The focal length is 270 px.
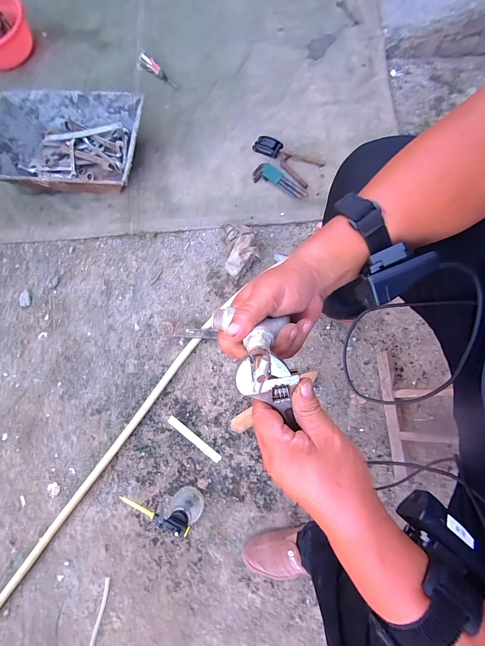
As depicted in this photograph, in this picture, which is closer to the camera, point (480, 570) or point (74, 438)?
point (480, 570)

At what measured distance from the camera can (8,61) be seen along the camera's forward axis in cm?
95.6

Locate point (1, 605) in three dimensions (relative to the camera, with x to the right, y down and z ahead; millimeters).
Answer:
(-575, 674, 547)

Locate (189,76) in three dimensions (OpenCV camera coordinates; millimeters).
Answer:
(-180, -790, 960)

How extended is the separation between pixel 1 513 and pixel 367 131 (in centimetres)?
149.9

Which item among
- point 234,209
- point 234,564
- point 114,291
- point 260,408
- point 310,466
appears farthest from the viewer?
point 234,209

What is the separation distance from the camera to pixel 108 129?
867 millimetres

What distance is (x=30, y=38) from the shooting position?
966mm

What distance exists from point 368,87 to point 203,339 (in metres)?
0.96

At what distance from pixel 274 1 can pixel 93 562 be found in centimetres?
178.8

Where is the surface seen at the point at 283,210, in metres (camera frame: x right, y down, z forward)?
(0.117, -0.325, 0.857)

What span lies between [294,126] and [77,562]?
1.36m

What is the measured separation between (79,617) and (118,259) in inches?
36.57

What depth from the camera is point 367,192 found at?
29.0 cm

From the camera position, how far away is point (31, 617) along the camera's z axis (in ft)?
1.79

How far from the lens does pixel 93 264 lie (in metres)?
0.82

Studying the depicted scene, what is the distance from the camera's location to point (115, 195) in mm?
859

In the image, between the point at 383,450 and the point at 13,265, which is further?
the point at 13,265

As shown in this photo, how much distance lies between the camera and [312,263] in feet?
0.94

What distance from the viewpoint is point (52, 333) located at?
29.71 inches

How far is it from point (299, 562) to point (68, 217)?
1121mm

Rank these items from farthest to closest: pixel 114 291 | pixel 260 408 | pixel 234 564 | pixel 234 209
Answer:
pixel 234 209
pixel 114 291
pixel 234 564
pixel 260 408

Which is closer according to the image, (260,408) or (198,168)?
(260,408)
